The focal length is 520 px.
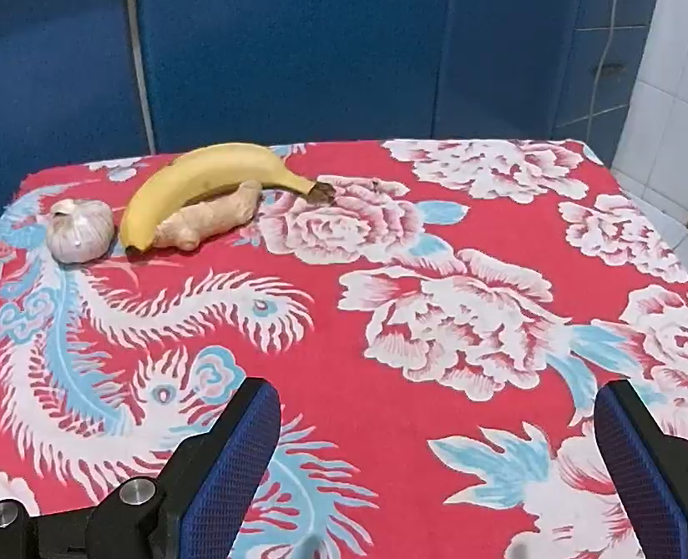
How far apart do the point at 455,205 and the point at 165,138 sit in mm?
390

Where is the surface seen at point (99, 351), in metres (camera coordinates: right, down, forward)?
(-0.148, 0.044, 0.284)

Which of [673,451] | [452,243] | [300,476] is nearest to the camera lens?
[673,451]

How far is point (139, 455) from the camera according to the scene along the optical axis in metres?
0.235

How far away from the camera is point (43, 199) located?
41.1 cm

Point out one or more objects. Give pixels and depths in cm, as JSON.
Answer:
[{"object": "desk", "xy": [421, 414], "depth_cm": 25.1}, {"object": "garlic bulb", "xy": [78, 230], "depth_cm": 32.5}, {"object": "banana", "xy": [204, 180], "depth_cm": 38.0}]

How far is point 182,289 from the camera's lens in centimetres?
32.4

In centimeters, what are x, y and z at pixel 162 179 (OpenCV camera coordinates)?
(-13.6, -7.0, 35.9)

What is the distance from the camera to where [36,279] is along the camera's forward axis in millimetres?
332

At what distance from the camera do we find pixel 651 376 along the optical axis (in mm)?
256

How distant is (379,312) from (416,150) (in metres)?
0.200

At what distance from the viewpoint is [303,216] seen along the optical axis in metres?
0.372

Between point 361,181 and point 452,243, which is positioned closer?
point 452,243

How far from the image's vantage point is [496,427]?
0.791 feet

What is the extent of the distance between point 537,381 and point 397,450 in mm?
86

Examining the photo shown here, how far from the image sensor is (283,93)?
64.8 centimetres

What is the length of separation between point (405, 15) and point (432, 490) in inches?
25.85
